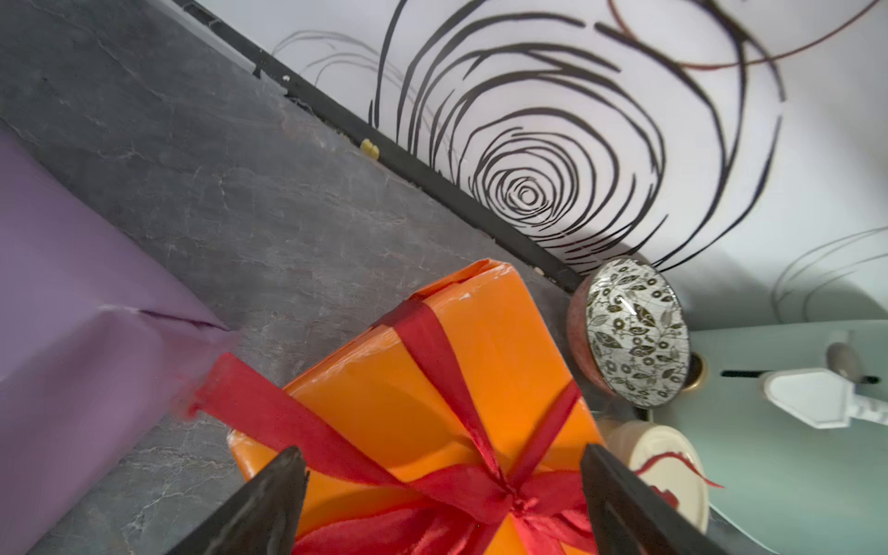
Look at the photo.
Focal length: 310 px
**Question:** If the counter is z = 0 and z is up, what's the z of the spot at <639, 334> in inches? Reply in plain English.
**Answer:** It's 0.9in up.

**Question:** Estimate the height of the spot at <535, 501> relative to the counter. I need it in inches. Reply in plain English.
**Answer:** It's 4.7in up.

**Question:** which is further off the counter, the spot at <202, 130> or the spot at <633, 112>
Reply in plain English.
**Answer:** It's the spot at <633, 112>.

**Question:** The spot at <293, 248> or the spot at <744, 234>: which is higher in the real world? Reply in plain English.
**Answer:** It's the spot at <744, 234>.

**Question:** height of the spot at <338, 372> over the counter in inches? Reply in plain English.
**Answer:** Its height is 4.1in.

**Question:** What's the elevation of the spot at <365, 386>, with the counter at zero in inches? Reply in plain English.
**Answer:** It's 4.2in up.

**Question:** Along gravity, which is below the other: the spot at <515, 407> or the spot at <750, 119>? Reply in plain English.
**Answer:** It's the spot at <515, 407>.

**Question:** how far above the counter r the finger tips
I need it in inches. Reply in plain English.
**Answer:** The tips are 5.7in up.

